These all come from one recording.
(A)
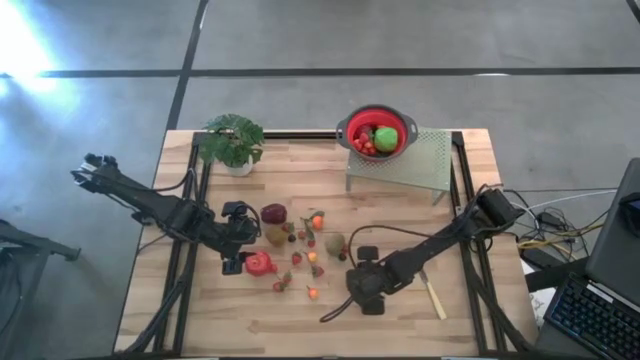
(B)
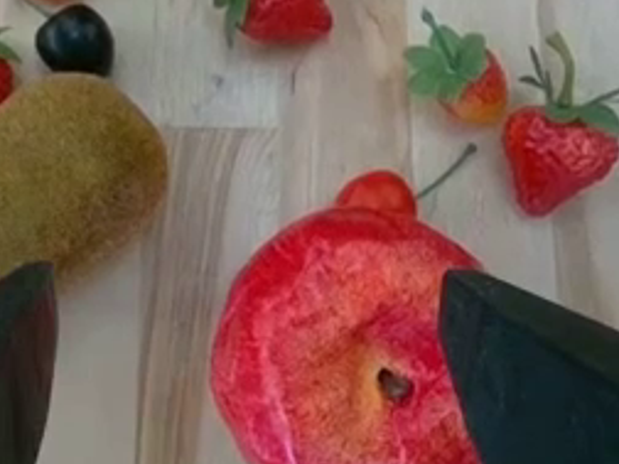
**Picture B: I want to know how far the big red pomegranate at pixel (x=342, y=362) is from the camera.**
19.1 cm.

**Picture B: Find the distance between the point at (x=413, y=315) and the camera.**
19.1 cm.

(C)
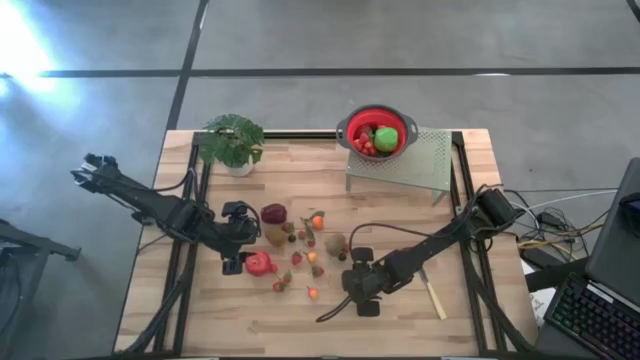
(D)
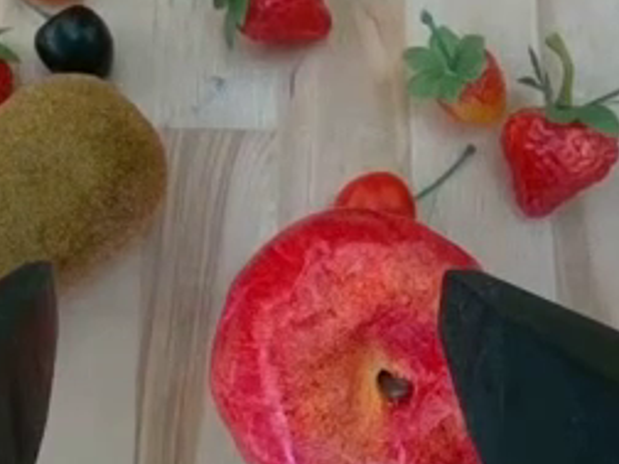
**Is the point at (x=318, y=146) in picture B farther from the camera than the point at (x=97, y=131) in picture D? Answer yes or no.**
Yes.

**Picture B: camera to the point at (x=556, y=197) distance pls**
25.5 cm.

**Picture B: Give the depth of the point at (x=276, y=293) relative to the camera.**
19.4 cm.

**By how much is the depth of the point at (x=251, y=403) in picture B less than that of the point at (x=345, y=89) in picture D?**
7.1 cm.

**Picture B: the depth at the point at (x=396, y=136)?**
26.6 cm.

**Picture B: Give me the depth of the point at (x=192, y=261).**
25.4 cm.

